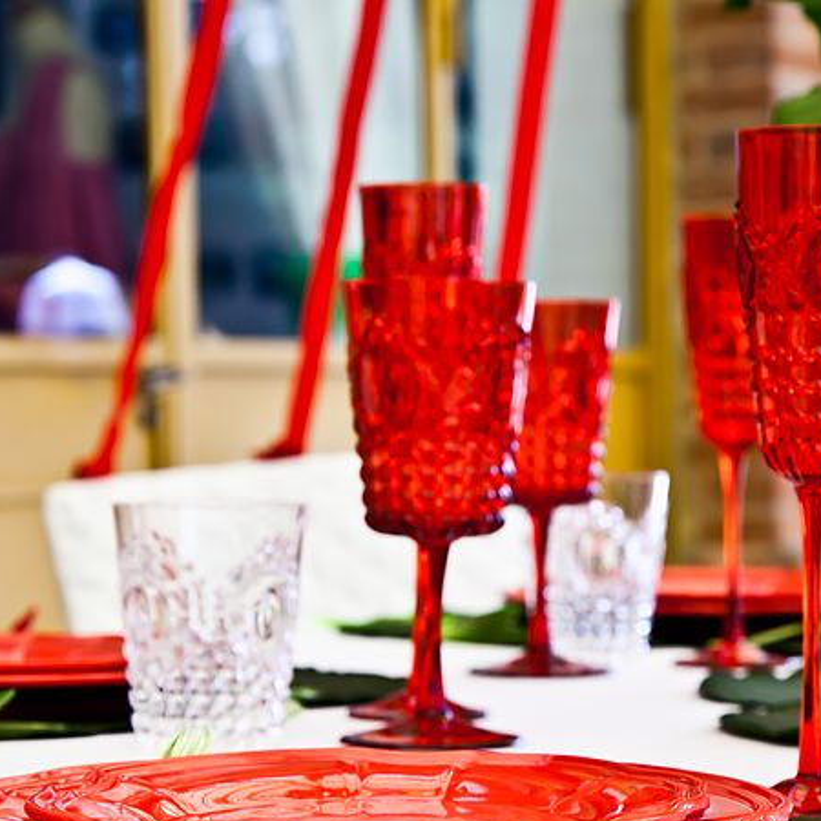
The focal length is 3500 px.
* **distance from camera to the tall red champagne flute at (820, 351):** 4.6 feet
